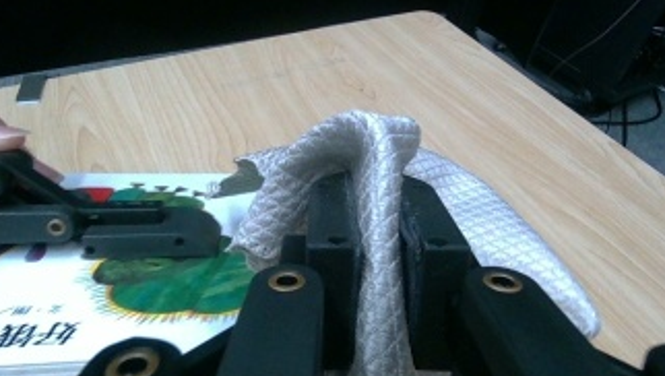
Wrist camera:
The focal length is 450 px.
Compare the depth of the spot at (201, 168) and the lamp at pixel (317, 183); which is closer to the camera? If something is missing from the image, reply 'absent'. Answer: absent
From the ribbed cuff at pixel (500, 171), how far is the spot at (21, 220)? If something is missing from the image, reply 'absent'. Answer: absent
Using depth, how far is the spot at (449, 5) from the spot at (513, 44)? Answer: roughly 24.5 cm
Estimate the camera's range to the spot at (255, 67). Answer: 50.6 cm.
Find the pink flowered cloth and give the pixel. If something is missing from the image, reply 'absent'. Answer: absent
